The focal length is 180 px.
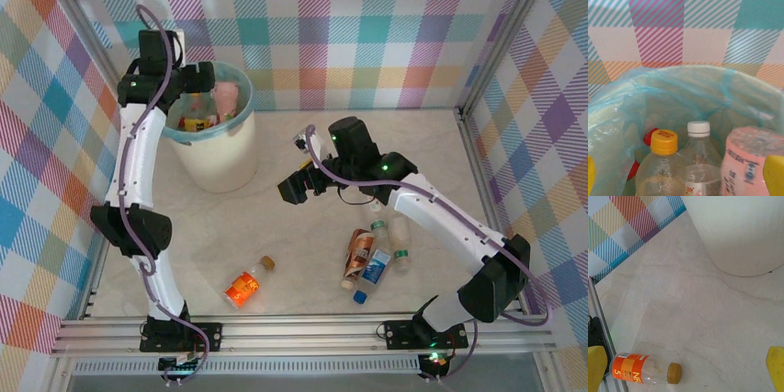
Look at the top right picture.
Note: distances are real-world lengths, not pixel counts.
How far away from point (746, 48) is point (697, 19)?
0.391ft

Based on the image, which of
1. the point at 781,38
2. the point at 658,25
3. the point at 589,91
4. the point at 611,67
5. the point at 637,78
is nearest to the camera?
the point at 637,78

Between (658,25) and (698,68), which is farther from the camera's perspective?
(658,25)

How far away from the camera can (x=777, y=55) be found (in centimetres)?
37.6

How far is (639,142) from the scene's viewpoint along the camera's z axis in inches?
10.41

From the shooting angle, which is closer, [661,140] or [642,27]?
[661,140]

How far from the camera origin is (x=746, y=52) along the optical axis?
36.8cm

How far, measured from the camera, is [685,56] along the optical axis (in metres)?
0.37

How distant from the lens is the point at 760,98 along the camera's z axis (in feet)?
0.67

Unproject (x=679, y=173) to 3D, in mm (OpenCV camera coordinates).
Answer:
(-7, 86, 206)

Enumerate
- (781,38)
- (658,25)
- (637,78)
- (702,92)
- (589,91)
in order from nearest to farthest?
(637,78) < (702,92) < (658,25) < (781,38) < (589,91)

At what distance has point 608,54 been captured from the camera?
0.36 m

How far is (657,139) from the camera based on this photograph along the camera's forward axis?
0.20m

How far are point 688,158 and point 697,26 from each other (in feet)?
0.71

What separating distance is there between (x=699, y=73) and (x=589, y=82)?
0.36 m

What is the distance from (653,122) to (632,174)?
0.278ft

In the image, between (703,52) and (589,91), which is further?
(589,91)

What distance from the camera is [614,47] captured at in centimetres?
34.9

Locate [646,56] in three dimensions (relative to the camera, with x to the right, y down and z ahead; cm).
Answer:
(-8.3, -8.7, 37.4)

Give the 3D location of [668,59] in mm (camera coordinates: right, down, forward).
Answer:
(-38, -82, 381)

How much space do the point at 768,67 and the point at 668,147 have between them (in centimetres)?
31.4

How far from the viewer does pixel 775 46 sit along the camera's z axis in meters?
0.35

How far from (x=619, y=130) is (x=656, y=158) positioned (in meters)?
0.06
